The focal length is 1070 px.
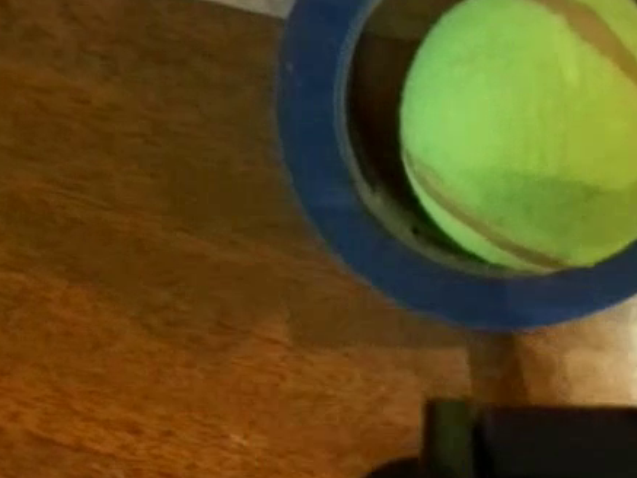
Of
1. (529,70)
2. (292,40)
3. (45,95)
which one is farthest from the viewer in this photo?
(45,95)

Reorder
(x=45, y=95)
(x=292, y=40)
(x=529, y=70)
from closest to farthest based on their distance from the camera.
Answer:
(x=529, y=70)
(x=292, y=40)
(x=45, y=95)

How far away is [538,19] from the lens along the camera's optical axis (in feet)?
0.708

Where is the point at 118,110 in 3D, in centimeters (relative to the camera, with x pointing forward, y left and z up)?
(27.3, 4.8, 3.1)

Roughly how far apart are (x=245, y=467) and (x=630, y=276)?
121 mm

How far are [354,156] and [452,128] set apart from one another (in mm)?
33

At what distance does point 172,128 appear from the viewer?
0.895 feet

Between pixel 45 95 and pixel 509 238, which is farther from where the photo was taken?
pixel 45 95

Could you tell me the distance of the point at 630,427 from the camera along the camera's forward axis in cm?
14.2

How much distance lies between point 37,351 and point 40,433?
0.024 m

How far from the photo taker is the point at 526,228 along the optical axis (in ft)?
0.725

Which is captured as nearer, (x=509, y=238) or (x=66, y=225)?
(x=509, y=238)

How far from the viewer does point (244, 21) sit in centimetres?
26.4

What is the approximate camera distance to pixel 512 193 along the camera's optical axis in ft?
0.715

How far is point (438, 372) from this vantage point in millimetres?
285

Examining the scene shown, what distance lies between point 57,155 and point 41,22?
3.1 cm

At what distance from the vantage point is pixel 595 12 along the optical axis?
0.215 metres

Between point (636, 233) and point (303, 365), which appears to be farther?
point (303, 365)

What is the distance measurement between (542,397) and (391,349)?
0.143 feet

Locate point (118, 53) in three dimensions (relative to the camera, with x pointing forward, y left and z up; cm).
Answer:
(26.9, 4.7, 4.4)

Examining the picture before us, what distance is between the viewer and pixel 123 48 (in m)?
0.268

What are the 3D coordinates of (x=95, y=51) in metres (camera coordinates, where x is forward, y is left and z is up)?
(0.269, 0.052, 0.044)
